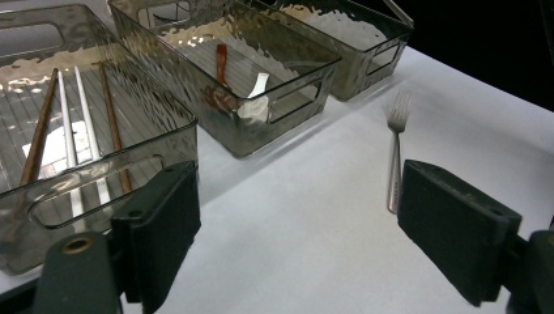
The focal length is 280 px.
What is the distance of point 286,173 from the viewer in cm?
29.5

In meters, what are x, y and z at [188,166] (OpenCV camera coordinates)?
(-0.028, 0.003, 0.091)

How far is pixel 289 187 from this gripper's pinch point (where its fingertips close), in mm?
170

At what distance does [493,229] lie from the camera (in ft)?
0.213

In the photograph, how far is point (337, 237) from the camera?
0.252 metres

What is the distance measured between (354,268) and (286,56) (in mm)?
279

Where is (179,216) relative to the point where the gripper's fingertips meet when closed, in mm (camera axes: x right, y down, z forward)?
(-37, 9, -32)

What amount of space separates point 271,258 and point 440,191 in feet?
0.572

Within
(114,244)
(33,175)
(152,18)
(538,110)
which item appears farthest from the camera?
(538,110)

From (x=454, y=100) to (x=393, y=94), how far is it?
0.105 m

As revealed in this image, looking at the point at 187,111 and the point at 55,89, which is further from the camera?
the point at 55,89

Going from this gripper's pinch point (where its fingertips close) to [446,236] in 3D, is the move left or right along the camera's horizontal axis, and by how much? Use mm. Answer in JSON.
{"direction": "right", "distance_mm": 38}

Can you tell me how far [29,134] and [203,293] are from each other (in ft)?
0.787

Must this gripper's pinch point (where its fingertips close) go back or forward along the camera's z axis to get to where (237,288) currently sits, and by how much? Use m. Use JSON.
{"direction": "forward", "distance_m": 0.097}

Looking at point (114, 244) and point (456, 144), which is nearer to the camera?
point (114, 244)

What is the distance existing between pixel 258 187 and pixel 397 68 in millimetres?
366

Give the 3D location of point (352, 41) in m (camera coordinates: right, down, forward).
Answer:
(0.135, -0.208, 0.506)

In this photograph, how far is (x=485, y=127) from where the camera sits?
1.339 ft

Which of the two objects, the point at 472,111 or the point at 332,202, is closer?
the point at 332,202

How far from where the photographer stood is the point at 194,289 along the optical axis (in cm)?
20.5

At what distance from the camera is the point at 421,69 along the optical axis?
50.5 cm

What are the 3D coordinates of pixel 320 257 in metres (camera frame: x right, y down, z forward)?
(0.037, 0.083, 0.237)

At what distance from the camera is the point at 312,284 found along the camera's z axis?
220 mm

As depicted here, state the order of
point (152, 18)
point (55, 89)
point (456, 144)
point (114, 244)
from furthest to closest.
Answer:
1. point (152, 18)
2. point (456, 144)
3. point (55, 89)
4. point (114, 244)

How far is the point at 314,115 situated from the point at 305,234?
17.1 centimetres

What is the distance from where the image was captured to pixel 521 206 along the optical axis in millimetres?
310

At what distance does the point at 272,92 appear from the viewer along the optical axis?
0.261 meters
